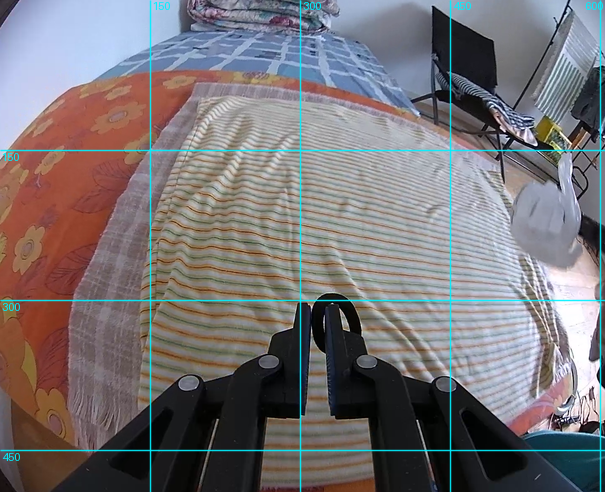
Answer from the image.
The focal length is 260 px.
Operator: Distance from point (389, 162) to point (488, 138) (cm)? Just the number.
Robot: 184.4
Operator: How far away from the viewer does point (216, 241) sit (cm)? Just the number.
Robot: 20.6
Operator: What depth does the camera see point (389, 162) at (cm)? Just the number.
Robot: 33.1
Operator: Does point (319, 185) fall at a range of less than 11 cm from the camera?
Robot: No.
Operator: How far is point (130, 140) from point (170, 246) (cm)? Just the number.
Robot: 21.7
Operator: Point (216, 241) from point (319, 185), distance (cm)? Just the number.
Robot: 12.5
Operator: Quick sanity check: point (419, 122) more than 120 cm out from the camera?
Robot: No.
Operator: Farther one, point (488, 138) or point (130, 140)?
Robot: point (488, 138)
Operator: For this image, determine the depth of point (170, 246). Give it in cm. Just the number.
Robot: 19.1
